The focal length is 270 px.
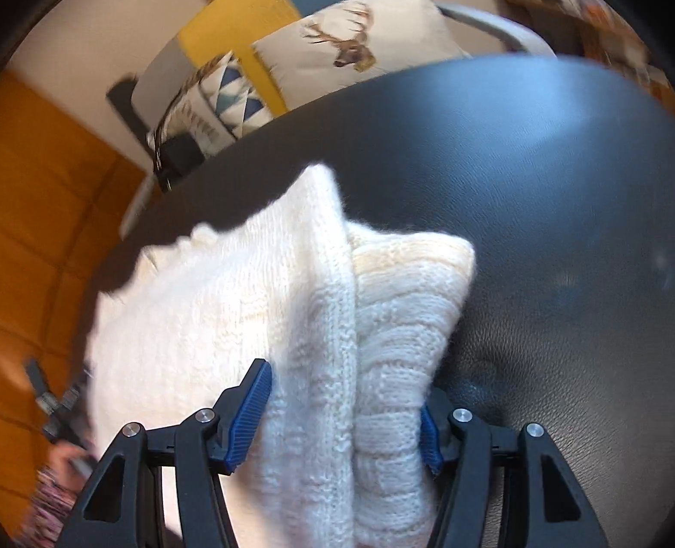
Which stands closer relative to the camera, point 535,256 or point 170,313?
point 535,256

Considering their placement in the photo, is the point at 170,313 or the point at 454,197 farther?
the point at 170,313

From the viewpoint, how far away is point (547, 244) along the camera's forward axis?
0.11 meters

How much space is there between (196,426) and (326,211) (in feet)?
0.38

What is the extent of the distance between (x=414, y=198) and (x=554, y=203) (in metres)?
0.09

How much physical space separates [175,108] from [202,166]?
544 millimetres

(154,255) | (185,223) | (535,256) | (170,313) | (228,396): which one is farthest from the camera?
(185,223)

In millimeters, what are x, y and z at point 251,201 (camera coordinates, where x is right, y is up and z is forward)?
(-86, 73, 251)

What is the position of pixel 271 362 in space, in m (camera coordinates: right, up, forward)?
(-0.030, -0.040, 0.113)

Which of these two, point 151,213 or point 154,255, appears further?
point 151,213

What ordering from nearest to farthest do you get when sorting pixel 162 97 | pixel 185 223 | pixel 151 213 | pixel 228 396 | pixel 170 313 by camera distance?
pixel 228 396 → pixel 170 313 → pixel 185 223 → pixel 151 213 → pixel 162 97

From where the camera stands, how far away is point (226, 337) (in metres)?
0.14

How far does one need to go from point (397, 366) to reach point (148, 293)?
0.838ft

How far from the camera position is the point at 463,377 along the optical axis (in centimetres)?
10.6

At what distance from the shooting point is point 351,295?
0.11 metres

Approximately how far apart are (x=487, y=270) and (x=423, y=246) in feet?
0.14

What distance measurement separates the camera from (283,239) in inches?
5.89

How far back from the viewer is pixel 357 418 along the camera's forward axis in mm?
84

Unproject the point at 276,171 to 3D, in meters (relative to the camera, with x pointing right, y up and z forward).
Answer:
(-0.062, 0.107, 0.257)

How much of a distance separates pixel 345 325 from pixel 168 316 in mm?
156

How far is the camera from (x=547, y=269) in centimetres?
10.5

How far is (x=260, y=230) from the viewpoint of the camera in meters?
0.17

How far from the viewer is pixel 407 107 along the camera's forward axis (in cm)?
21.1
